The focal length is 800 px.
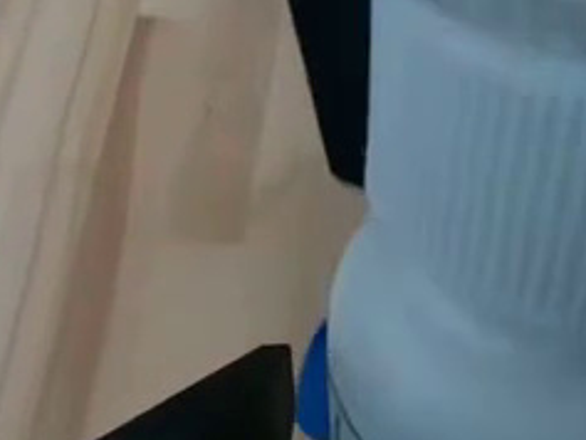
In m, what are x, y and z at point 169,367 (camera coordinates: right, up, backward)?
(-0.064, -0.079, -0.447)

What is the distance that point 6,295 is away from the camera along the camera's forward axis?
47.8cm

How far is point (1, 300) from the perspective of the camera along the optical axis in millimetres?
477

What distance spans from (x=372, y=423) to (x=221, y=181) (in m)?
0.42

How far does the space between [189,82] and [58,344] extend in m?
0.17

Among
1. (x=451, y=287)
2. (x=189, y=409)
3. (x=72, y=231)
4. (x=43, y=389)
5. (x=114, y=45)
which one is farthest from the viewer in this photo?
(x=114, y=45)

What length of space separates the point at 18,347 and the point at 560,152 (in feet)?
1.48

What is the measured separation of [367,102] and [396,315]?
0.069 ft

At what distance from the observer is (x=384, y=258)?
0.07 meters

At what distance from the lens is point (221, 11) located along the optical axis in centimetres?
53.9

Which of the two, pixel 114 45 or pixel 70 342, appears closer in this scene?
pixel 70 342

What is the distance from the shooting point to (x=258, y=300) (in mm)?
454

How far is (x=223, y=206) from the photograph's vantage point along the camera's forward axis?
1.578 feet

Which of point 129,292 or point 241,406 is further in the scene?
point 129,292

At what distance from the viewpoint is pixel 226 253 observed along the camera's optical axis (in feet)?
1.54

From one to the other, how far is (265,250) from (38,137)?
0.16 metres

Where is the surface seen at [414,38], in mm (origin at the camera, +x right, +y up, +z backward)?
(8, 12, -54)

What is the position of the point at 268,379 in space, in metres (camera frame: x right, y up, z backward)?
(-0.003, -0.019, -0.095)

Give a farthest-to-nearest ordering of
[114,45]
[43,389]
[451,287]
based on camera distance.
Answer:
[114,45]
[43,389]
[451,287]

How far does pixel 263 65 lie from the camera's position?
1.696ft

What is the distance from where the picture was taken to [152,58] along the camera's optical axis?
53.1 cm
